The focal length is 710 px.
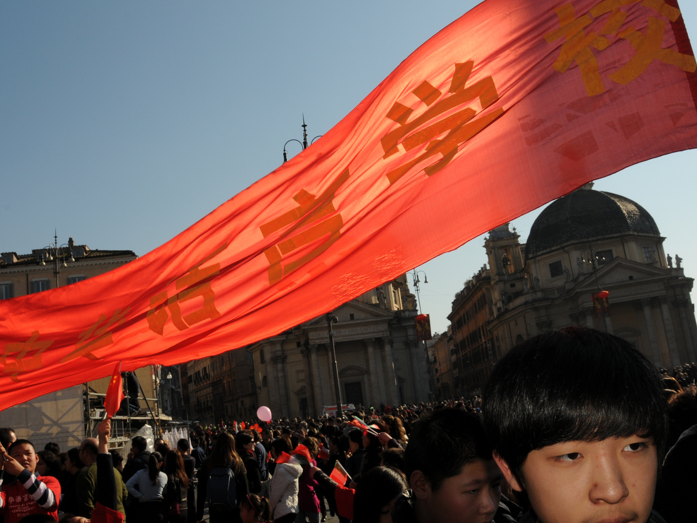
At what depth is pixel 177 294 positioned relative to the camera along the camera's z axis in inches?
175

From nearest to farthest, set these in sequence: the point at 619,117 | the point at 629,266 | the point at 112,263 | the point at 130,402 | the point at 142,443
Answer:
the point at 619,117, the point at 142,443, the point at 130,402, the point at 112,263, the point at 629,266

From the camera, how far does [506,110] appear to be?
14.3 ft

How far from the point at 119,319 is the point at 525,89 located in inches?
114

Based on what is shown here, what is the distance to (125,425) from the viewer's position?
112 ft

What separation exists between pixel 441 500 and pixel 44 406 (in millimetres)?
23599

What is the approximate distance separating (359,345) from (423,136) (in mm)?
69099

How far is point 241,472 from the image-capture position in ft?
29.8

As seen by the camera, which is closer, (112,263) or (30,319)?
(30,319)

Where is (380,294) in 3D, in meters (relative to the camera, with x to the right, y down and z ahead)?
(3.37, 3.52, 77.19)

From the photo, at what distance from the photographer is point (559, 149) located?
13.9ft

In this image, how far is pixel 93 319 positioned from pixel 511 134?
2860mm

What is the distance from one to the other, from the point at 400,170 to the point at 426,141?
9.6 inches

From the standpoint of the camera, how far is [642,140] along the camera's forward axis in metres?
4.18

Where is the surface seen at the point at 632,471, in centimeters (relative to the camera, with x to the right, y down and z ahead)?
(64, 47, 166)

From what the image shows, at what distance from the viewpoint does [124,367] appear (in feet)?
14.2

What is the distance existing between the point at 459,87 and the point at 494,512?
260 cm

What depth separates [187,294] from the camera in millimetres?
4425

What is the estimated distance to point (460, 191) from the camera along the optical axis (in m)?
4.33

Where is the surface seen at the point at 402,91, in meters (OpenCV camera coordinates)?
(0.33, -1.05, 4.44)

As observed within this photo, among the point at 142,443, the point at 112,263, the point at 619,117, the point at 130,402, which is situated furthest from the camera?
the point at 112,263

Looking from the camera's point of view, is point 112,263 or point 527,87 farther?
point 112,263

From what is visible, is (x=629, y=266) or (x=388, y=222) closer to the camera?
(x=388, y=222)
